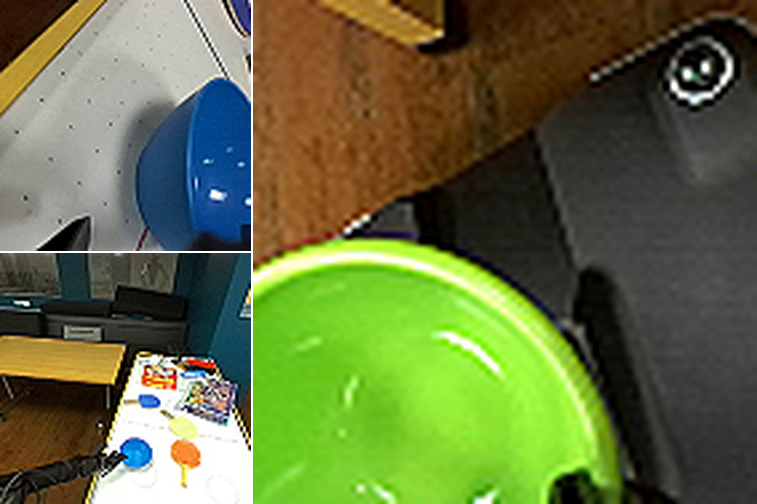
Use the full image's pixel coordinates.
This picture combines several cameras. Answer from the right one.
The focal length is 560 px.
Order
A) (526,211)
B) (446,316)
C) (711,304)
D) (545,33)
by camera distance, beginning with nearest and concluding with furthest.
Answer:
(446,316) < (711,304) < (526,211) < (545,33)

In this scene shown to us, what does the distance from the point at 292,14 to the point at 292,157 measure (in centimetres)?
30.5

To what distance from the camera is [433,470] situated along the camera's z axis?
160 millimetres

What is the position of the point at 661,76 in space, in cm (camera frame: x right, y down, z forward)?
(14.3, -16.0, 50.4)

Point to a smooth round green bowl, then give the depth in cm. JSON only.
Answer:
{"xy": [373, 402], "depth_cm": 16.5}

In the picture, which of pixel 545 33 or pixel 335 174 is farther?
pixel 335 174

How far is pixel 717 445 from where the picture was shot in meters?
0.446

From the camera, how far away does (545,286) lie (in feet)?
1.904

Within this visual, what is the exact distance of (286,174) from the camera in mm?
1205

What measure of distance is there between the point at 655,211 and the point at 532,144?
0.624 feet

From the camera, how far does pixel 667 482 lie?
1.486ft

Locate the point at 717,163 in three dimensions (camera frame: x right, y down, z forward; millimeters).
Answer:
(181, -76, 470)

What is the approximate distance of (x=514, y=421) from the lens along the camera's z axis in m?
0.155

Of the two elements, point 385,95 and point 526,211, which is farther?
point 385,95

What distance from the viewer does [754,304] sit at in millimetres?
442

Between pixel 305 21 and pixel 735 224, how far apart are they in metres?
1.052

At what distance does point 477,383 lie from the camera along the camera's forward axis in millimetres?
160

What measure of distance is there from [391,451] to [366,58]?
104.4 cm
